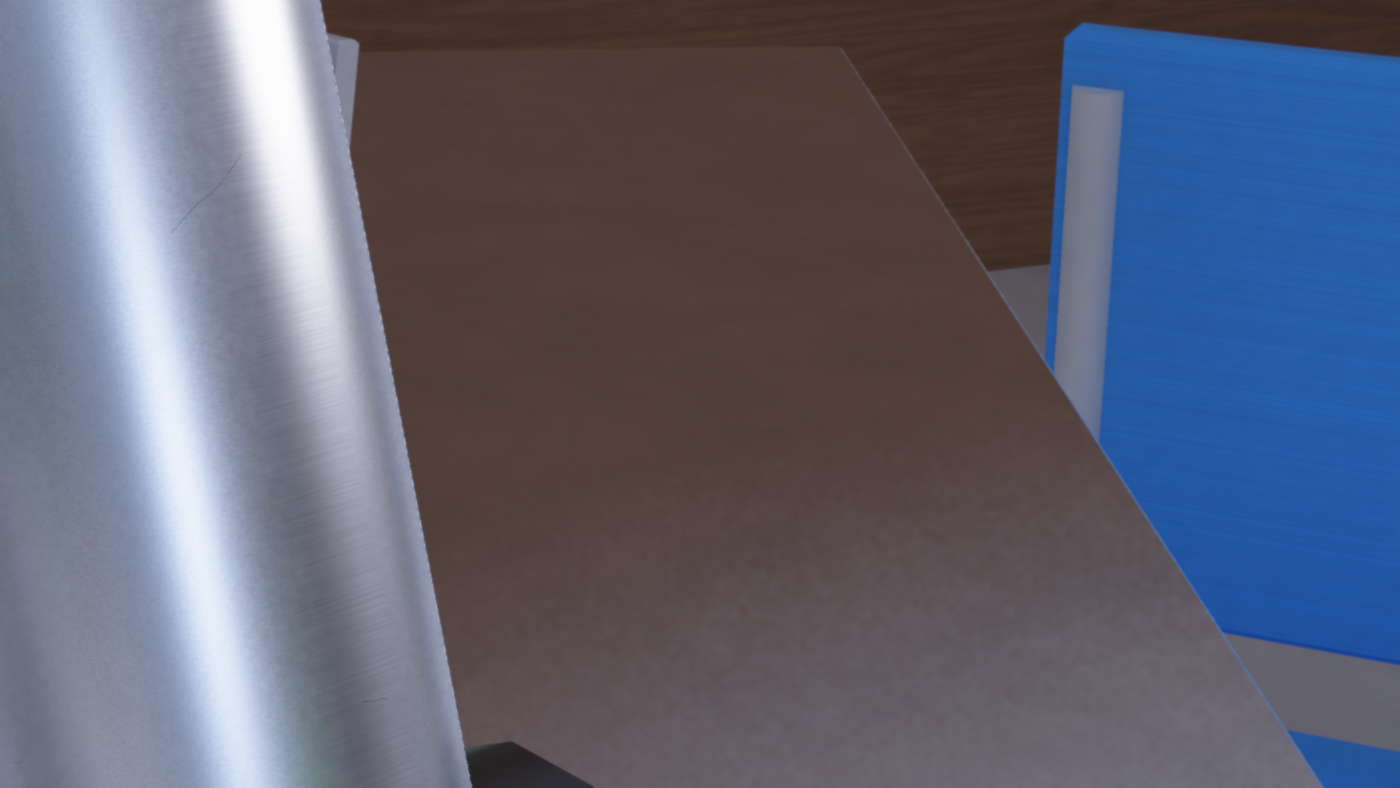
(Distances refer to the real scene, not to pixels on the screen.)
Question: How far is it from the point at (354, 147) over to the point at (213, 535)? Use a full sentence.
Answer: The direct distance between the point at (354, 147) and the point at (213, 535) works out to 107.1 cm.

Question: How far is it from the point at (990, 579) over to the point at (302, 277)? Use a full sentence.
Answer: The direct distance between the point at (990, 579) and the point at (302, 277) works out to 59.3 cm.

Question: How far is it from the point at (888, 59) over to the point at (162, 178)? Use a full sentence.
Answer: The direct distance between the point at (888, 59) and the point at (162, 178) works out to 330.8 cm.

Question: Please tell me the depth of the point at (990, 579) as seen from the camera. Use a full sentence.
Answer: From the lens, the point at (990, 579) is about 100.5 cm away.

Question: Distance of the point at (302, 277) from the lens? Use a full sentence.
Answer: The estimated depth of the point at (302, 277) from the camera is 44.0 cm.

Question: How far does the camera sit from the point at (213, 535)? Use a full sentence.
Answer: The estimated depth of the point at (213, 535) from the camera is 43.3 cm.

